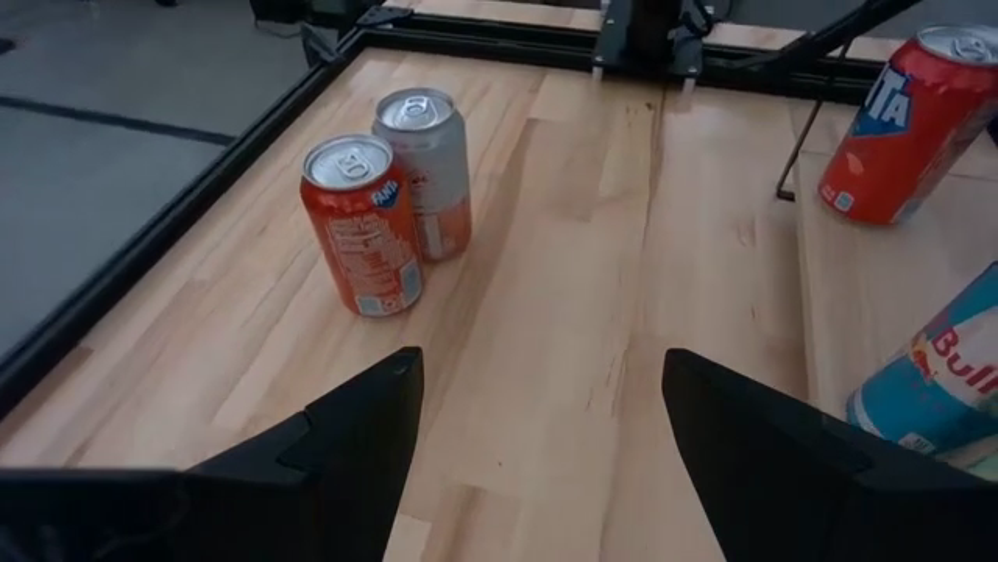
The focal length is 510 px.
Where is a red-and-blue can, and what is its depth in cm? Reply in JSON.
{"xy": [930, 106], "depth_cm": 29.6}
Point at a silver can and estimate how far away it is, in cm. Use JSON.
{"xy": [417, 122], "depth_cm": 33.3}
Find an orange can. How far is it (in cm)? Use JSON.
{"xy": [354, 188], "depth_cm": 29.0}
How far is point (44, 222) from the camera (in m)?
1.719
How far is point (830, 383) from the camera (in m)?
0.289
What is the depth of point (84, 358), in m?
0.356
